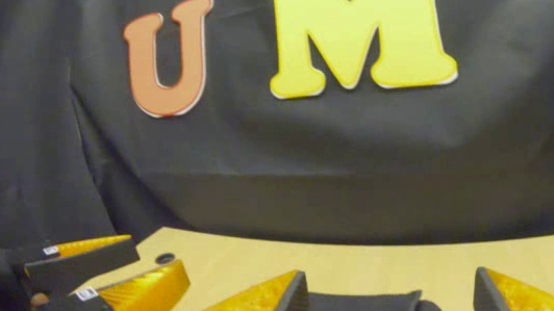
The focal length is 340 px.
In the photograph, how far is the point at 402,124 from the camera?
54.2 cm

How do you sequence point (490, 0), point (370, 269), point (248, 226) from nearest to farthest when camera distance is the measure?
point (490, 0) → point (370, 269) → point (248, 226)

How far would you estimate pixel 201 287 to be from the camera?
2.010 ft

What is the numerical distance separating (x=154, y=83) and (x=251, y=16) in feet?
0.963

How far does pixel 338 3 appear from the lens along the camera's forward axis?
0.531 m

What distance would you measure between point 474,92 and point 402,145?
0.166 m

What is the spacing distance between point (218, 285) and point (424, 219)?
0.440 metres

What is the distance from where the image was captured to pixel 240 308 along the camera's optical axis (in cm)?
11.7

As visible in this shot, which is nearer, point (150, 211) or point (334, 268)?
point (334, 268)

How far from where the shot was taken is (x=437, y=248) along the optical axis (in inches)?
22.69

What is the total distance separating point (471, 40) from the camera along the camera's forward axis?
1.469 ft

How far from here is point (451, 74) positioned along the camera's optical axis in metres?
0.478

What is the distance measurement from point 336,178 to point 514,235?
1.304ft

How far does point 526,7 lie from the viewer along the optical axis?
382 millimetres

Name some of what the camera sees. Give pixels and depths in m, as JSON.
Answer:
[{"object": "black cloth wall", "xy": [453, 143], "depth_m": 0.510}]

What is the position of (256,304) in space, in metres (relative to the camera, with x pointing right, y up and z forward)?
(-0.012, -0.065, 0.120)

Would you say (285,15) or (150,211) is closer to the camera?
(285,15)

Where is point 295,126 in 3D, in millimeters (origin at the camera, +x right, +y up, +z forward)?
(34, 63, 639)
